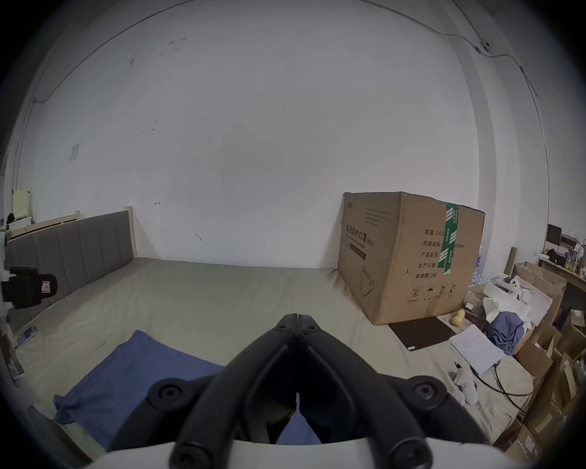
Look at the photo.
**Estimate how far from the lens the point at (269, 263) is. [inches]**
46.4 in

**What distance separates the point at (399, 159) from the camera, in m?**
1.072 m

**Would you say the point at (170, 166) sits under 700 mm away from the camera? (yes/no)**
no

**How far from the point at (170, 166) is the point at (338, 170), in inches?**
43.3 in

